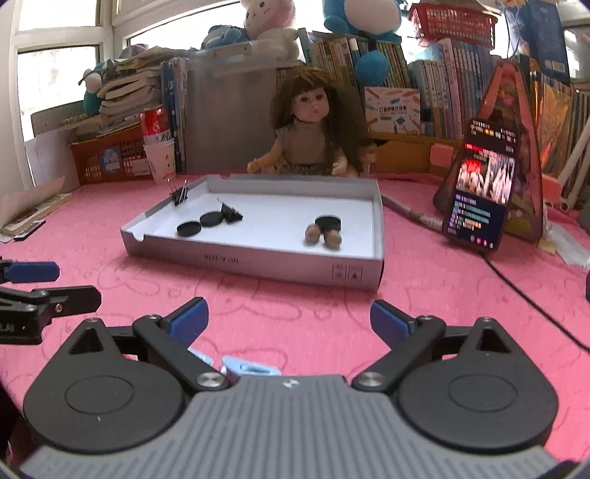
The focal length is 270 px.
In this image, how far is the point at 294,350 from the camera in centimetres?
19.0

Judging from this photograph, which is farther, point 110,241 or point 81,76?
point 81,76

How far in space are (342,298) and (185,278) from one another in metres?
0.159

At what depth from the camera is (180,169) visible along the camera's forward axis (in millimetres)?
627

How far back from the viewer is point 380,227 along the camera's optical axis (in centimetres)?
28.6

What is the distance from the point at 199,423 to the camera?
4.1 cm

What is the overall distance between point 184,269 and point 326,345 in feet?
0.564

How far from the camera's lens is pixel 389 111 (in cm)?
49.9

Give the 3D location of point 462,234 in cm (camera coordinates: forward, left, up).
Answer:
(28.9, -20.7, 0.0)

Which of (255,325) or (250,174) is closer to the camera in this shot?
(255,325)

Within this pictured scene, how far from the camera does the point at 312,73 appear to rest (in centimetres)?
41.5

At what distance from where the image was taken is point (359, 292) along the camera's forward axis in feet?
0.796

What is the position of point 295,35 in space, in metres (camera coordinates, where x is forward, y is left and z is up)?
(0.517, -0.006, 0.464)

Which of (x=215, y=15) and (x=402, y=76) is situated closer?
(x=402, y=76)

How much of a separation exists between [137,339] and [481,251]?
0.345 meters

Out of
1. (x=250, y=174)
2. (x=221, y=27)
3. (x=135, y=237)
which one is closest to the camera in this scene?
(x=135, y=237)

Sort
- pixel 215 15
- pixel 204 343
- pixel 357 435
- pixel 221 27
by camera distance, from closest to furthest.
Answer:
pixel 357 435
pixel 204 343
pixel 221 27
pixel 215 15

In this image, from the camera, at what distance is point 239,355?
187mm

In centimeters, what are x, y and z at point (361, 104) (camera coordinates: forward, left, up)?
(51.2, -14.2, 27.1)

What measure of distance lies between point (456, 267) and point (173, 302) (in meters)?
0.294

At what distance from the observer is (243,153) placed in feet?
1.971

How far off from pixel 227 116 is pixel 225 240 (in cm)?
37.8

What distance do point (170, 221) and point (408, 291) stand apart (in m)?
0.330
